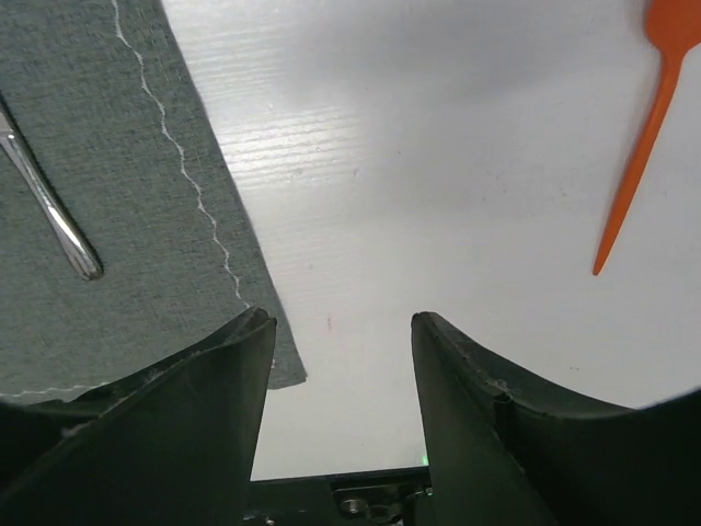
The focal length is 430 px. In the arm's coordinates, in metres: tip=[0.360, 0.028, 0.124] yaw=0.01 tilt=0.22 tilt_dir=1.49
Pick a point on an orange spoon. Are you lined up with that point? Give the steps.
Orange spoon: at (646, 132)
Spot straight below the gripper: (339, 175)
Error right in the picture ≈ 0.157 m
Error up in the picture ≈ 0.026 m
Picture right, in the arm's axes = (cos(yaw), sin(yaw)) = (cos(0.01), sin(0.01)) = (1.000, 0.010)
Picture up, in the arm's axes = (-sin(yaw), cos(yaw)) = (-0.010, 1.000)
Move = error right * picture right + error up * picture up = 0.157 * (1.000, 0.010) + 0.026 * (-0.010, 1.000) = (0.157, 0.028) m
Goal = tip + move = (0.360, 0.028) + (0.157, 0.028) = (0.517, 0.056) m
Distance to move = sqrt(0.157^2 + 0.028^2) = 0.159 m
Lined up (within 0.02 m)? 0.159 >= 0.02, so no
